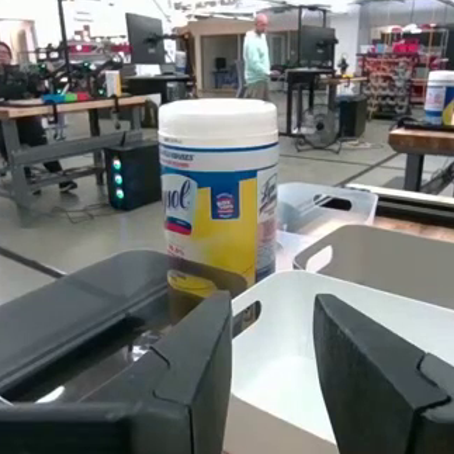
> Tell me how far the end effector's fingertips are from the white tray at pixel column 280, row 439. Report lengths in m.
0.181
